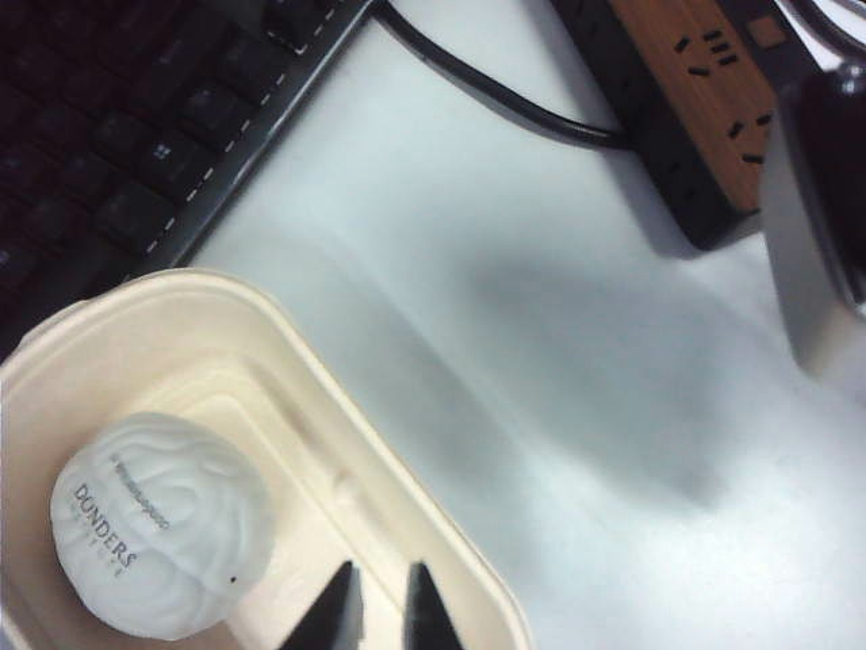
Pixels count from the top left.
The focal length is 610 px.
Prompt: If a robot asked for the rightmost of the dark power strip @ (690, 73) and the white ball @ (164, 517) picked the dark power strip @ (690, 73), did it make a mistake?
Response: no

Prompt: Sweeping across the picture rightward, which of the white ball @ (164, 517) or the dark power strip @ (690, 73) gets touched last?
Response: the dark power strip

